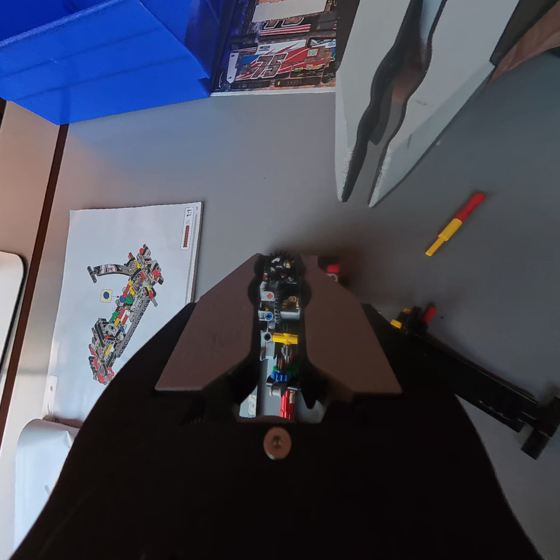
distance camera to the point at [547, 396]: 153 millimeters.
lens-to-point at [478, 51] distance: 91 millimeters.
the point at [420, 276] depth value: 183 millimeters.
the point at [20, 267] camera depth: 328 millimeters.
deeper of the point at [208, 294] and the point at [238, 359]: The point at [208, 294].
